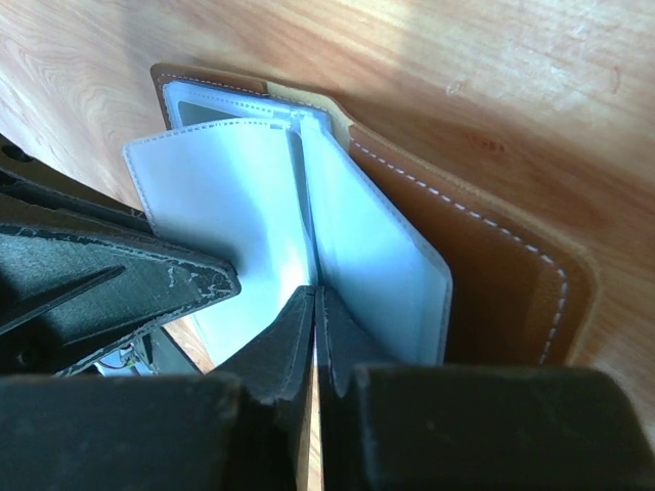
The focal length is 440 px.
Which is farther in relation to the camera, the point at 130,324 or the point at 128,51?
the point at 128,51

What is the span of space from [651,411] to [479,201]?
0.179ft

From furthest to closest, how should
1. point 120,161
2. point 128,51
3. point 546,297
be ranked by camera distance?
point 120,161 > point 128,51 > point 546,297

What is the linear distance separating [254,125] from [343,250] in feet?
0.137

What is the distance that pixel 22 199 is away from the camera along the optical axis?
132 millimetres

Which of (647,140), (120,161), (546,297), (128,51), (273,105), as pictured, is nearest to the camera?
(647,140)

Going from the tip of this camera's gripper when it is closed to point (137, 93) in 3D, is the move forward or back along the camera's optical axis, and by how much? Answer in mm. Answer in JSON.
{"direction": "forward", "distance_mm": 44}

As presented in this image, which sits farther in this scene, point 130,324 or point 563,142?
point 130,324

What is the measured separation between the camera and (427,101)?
9.4 centimetres

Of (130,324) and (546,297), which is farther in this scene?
(130,324)

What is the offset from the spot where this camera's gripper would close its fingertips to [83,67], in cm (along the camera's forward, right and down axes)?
(7.7, -11.9, -11.1)

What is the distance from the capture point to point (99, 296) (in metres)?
0.137

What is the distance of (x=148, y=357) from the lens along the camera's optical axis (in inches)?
15.81

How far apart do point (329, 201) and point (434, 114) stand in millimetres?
35

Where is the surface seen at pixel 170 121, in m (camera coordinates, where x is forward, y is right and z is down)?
(0.167, -0.061, -0.048)

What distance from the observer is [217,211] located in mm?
137

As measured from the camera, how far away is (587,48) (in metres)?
0.069

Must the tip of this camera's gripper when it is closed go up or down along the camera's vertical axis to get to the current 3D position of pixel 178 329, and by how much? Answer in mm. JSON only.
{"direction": "down", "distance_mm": 45}

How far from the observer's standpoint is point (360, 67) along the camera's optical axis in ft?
0.335

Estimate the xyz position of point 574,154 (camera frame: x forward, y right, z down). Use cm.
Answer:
(7.8, 4.4, -1.6)

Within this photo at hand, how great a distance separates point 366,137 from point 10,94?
41.4cm

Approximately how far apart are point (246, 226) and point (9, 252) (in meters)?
0.068

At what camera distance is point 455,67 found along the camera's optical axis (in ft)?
0.282

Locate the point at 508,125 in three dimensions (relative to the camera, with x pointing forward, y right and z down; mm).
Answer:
(84, 34, -23)

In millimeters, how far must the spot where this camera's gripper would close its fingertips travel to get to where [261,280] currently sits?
14

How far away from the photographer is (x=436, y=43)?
0.283ft

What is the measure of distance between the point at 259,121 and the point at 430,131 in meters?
0.047
